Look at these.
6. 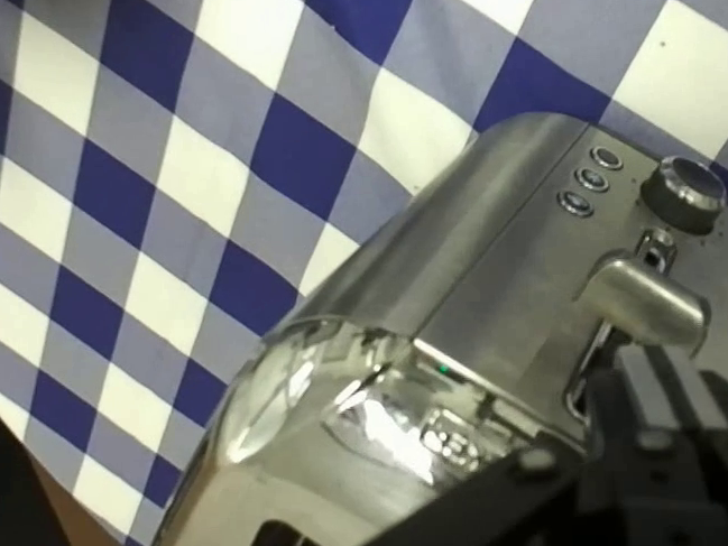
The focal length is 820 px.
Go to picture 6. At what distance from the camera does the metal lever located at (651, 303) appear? It's roughly 21.4 cm from the lens.
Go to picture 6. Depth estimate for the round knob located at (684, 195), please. The round knob located at (684, 195) sits about 25.1 cm away.
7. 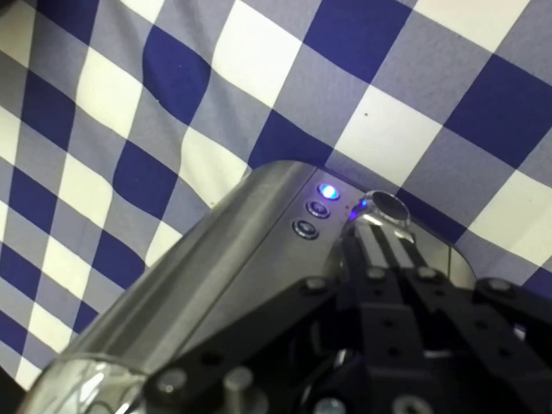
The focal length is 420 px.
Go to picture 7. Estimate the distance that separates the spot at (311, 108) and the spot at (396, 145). The distance is about 5.4 cm.
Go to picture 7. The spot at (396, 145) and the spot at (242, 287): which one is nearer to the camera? The spot at (242, 287) is closer.
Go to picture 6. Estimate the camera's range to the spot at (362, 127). 36.7 cm.
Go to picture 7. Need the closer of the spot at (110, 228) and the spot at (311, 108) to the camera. That's the spot at (311, 108).
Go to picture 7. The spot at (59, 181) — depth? 34.3 cm from the camera.
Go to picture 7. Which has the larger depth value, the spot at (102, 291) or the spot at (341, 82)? I think the spot at (102, 291).
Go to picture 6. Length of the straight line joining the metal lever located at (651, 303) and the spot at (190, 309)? About 30.1 cm.
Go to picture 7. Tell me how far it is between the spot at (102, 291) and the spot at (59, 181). Roughly 10.1 cm.
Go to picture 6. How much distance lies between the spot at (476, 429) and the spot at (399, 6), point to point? Around 20.9 cm, point to point.
